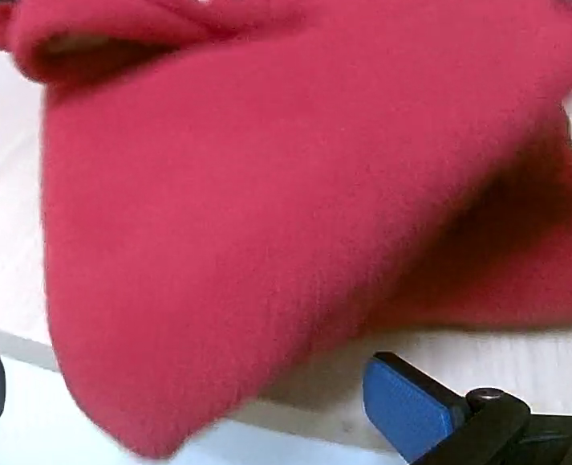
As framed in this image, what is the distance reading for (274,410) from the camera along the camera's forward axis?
17.8 centimetres

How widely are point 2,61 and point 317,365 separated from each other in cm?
26.1

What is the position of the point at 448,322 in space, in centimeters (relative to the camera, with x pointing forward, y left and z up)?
(20.1, -5.6, -3.1)

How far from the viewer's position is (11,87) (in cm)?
29.5

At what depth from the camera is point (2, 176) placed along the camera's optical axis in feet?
0.778

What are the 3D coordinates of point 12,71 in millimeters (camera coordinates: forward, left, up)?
(308, 152, 90)

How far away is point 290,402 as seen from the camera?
17.6cm

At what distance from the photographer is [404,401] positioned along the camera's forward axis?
12.0 cm

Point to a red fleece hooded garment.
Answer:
(261, 132)

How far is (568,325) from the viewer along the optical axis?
0.211m

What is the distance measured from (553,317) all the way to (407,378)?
4.27 inches

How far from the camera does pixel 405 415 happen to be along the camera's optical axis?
119 mm

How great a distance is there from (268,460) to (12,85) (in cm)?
23.3

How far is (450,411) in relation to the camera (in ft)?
0.338
